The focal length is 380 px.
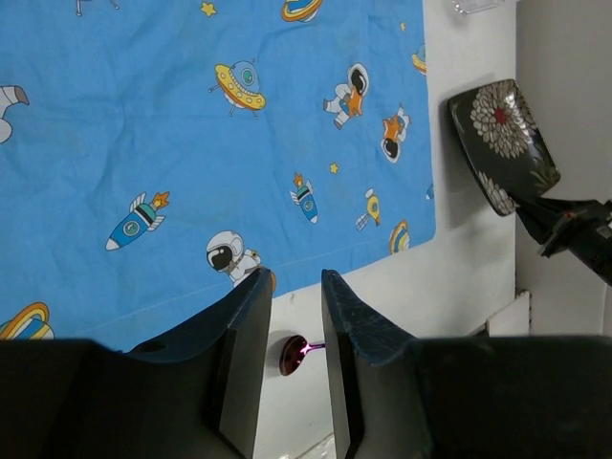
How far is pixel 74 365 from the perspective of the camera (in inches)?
1.28

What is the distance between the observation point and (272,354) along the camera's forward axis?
37.7 centimetres

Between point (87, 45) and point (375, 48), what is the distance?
0.994 feet

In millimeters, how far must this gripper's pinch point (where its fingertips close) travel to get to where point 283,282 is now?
231

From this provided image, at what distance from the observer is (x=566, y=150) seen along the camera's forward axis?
703 millimetres

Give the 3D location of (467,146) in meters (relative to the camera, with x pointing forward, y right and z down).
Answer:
(0.549, 0.234, -0.130)

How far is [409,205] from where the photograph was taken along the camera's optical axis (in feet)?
1.645

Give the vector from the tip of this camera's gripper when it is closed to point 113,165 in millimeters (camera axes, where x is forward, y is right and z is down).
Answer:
(118, -135, -66)

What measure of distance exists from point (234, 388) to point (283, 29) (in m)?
0.351

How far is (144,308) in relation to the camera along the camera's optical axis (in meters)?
0.292

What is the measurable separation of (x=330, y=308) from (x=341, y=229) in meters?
0.324

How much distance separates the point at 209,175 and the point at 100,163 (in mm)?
83

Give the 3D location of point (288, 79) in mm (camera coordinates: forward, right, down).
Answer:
(357, -20, -149)

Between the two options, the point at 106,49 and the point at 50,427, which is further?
the point at 106,49

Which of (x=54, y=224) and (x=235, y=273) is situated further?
(x=235, y=273)

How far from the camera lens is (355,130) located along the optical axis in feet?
1.382

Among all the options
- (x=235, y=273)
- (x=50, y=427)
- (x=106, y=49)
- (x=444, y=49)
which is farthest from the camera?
(x=444, y=49)

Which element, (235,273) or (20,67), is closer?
(20,67)

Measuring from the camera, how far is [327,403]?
435 millimetres

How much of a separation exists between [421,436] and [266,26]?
0.371 meters

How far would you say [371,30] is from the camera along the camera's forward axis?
423mm

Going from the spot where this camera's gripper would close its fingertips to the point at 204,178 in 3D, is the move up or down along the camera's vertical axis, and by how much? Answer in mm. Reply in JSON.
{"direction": "up", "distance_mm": 64}

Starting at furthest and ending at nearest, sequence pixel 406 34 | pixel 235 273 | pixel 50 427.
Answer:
pixel 406 34
pixel 235 273
pixel 50 427

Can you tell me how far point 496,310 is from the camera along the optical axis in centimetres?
72.2

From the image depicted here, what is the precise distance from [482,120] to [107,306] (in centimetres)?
56.5

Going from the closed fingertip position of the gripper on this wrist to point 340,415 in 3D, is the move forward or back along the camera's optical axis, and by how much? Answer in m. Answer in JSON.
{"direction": "back", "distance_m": 0.080}

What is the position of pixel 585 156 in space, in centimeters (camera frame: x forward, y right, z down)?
(68.4, 51.2, -14.5)
